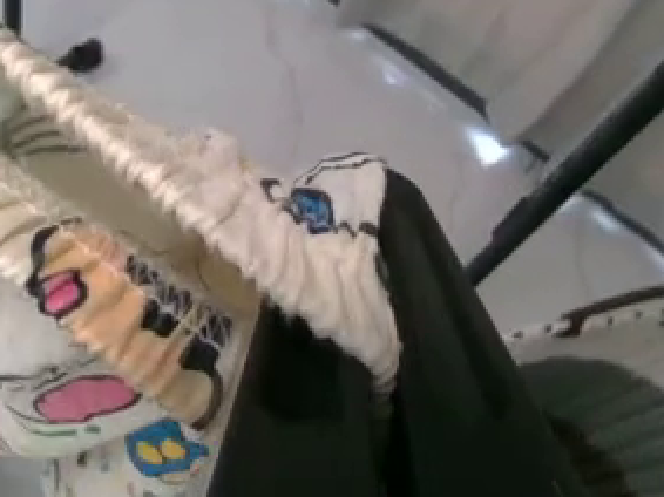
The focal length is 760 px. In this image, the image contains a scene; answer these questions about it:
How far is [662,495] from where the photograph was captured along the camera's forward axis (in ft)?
3.394

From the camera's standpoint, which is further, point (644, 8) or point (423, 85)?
point (423, 85)

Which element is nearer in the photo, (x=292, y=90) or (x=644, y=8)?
(x=644, y=8)

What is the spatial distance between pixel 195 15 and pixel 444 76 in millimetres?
525

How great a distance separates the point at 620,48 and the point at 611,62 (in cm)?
3.2

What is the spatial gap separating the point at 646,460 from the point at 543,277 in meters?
0.460

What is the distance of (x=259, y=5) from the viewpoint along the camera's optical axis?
60.23 inches

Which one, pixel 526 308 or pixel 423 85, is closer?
pixel 526 308

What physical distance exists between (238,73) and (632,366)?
0.868m

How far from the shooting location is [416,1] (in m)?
1.520

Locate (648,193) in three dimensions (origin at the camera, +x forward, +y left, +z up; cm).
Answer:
(149.0, -61.0, 10.8)

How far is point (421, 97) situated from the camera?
1.560 m

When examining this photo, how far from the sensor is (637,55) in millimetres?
1296

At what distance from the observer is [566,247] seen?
149.0cm

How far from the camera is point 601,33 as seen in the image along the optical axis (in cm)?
131.4

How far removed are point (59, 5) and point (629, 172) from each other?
3.693 ft

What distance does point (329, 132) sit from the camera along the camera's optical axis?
142.6 centimetres

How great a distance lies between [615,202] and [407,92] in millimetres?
473

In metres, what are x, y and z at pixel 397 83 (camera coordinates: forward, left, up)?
(1.556, -0.133, 0.343)

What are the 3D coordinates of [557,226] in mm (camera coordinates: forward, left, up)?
(1509, -439, 45)

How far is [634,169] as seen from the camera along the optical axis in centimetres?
146.7
